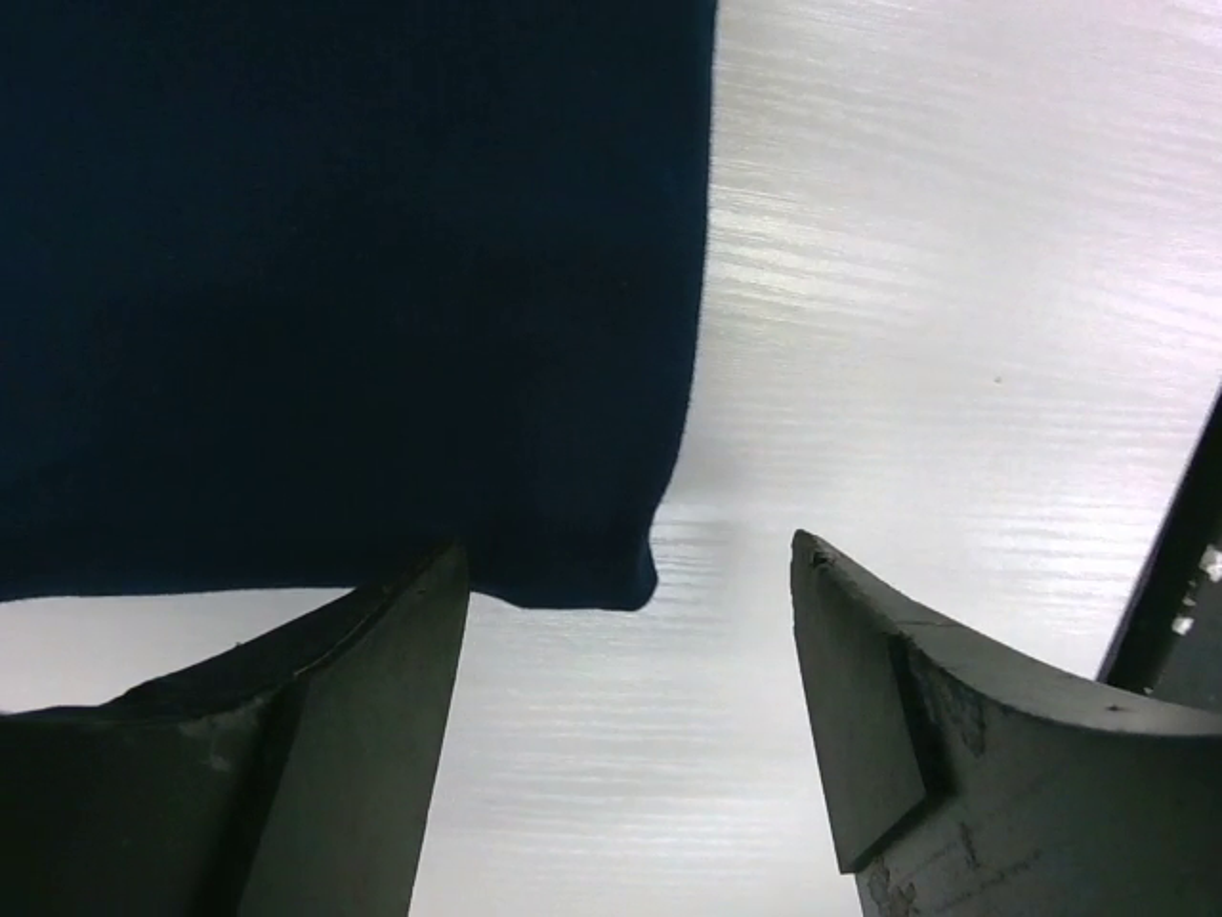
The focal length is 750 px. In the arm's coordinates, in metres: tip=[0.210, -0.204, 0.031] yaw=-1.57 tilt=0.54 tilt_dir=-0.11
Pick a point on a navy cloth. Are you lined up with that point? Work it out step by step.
Navy cloth: at (354, 266)
Spot straight below the gripper: (621, 521)
Error right in the image ~ -0.050 m
Error up in the image ~ 0.056 m
Image right, in the arm's axes = (cos(yaw), sin(yaw)) = (cos(-1.57), sin(-1.57)) = (0.001, -1.000)
Image up, in the arm's axes = (-sin(yaw), cos(yaw)) = (1.000, 0.001)
Move = error right * image right + error up * image up = -0.050 * (0.001, -1.000) + 0.056 * (1.000, 0.001) = (0.056, 0.050) m
Goal = tip + move = (0.210, -0.204) + (0.056, 0.050) = (0.266, -0.154) m
Distance to move = sqrt(0.056**2 + 0.050**2) = 0.075 m
Lined up (within 0.02 m)? 0.075 >= 0.02, so no
